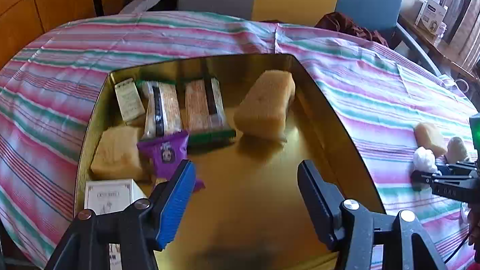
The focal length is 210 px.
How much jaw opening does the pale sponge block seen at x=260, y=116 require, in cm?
4.8 cm
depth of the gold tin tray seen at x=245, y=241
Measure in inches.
6.9 in
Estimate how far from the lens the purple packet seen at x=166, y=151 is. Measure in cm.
19.2 cm
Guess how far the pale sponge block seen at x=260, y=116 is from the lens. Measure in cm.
20.9 cm
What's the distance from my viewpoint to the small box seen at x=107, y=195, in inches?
5.4 in
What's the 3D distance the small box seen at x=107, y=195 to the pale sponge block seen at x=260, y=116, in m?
0.165 m
